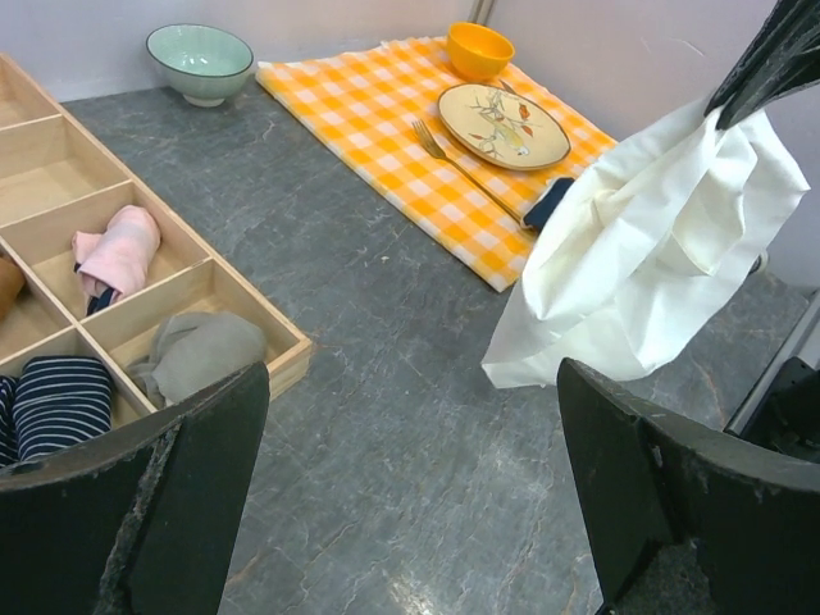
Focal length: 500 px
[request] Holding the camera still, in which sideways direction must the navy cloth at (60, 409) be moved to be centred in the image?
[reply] right
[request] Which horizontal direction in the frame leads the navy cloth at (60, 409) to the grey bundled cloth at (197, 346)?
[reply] right
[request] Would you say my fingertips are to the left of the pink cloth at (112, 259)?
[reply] no
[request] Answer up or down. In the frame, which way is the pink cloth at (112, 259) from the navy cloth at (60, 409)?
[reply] up
